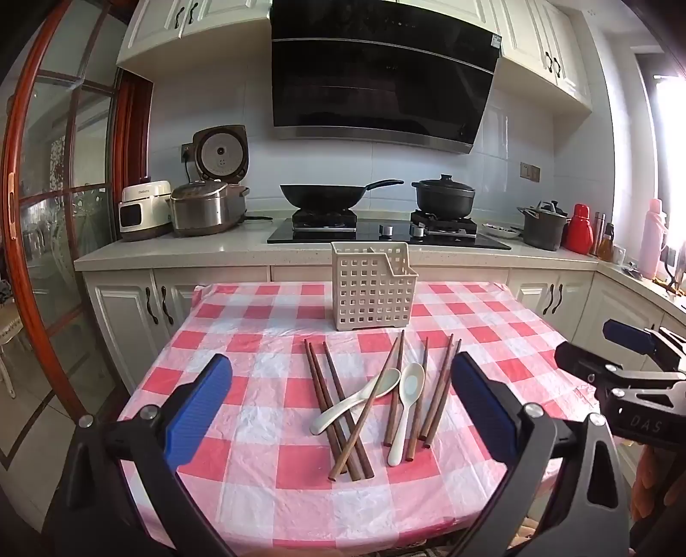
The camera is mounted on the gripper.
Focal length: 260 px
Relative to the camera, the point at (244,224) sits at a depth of 40.2 inches.
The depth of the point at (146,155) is 39.2 inches.
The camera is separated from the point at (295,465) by 8.9 inches.
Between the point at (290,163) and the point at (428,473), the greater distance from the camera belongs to the point at (290,163).
